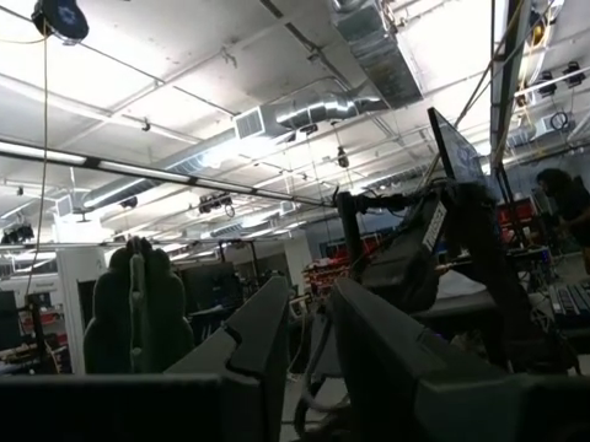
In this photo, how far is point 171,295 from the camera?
0.252 m

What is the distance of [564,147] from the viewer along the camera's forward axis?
5146 millimetres

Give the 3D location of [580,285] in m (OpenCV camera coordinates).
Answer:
(0.851, 0.193, 1.219)

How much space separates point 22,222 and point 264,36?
406.9cm

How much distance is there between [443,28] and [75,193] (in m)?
4.448

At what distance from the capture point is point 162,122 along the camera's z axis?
391.9cm

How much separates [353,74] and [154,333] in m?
3.978

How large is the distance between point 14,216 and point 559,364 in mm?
5965

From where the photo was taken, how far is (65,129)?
11.768 feet

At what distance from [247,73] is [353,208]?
2622mm

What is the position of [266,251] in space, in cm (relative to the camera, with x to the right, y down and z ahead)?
(-39.7, 40.6, 534.8)

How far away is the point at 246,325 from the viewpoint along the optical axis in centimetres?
7.5

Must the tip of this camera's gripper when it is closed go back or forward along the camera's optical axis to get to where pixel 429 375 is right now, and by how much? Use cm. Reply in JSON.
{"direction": "back", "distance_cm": 5.1}

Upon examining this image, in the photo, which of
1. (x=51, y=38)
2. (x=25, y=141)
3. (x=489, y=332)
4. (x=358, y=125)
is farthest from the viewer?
(x=358, y=125)

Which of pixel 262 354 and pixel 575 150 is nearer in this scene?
pixel 262 354

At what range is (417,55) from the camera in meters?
3.618

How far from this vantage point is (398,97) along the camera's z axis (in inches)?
145.28

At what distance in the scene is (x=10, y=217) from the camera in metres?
4.971

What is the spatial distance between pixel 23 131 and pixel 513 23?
4.009 m

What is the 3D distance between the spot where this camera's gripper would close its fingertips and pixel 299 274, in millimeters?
5201

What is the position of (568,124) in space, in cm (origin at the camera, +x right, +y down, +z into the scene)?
(343.7, -121.5, 515.6)

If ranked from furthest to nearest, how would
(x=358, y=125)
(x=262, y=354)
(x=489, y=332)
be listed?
1. (x=358, y=125)
2. (x=489, y=332)
3. (x=262, y=354)

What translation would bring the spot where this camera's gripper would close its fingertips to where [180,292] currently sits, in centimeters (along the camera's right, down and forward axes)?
(-8.0, 2.7, 14.7)

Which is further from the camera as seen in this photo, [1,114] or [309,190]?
[309,190]

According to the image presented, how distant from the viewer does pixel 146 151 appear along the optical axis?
171.99 inches

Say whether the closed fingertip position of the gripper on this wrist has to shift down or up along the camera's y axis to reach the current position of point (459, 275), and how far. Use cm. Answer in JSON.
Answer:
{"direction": "down", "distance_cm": 15.2}

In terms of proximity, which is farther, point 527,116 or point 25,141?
point 527,116
